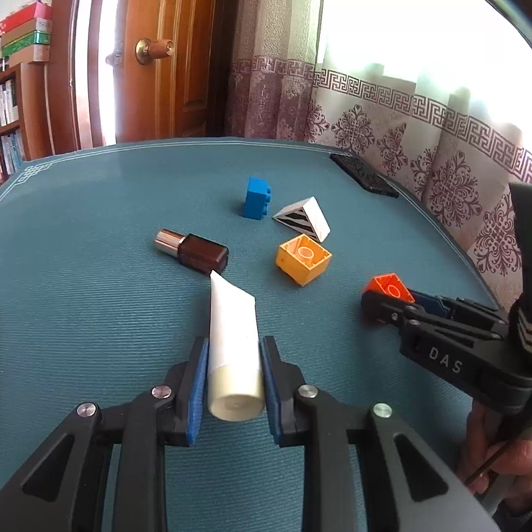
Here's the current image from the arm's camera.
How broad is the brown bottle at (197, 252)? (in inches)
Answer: About 1.0 inches, judging by the image.
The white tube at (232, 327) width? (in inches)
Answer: Just about 0.9 inches.
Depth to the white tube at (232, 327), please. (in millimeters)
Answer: Its depth is about 115 millimeters.
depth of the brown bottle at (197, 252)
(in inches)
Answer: Depth: 7.2 inches.
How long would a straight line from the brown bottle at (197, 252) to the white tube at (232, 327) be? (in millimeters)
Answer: The distance is about 85 millimeters.
